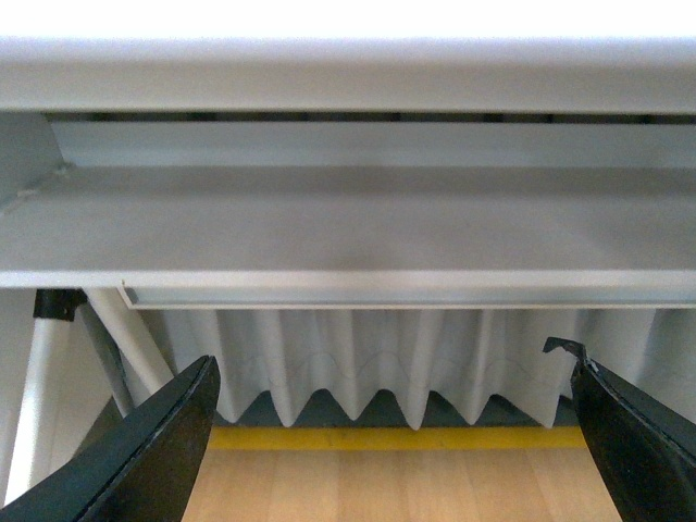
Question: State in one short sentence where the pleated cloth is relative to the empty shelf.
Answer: The pleated cloth hangs below the shelf.

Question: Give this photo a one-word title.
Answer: Shelf

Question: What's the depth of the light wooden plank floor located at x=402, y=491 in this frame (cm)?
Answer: 75.2 centimeters

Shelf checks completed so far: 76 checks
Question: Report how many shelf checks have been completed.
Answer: 76 checks

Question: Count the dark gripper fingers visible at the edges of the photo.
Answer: Two fingers

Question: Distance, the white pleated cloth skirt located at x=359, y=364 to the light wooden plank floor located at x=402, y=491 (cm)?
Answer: 23.1 centimeters

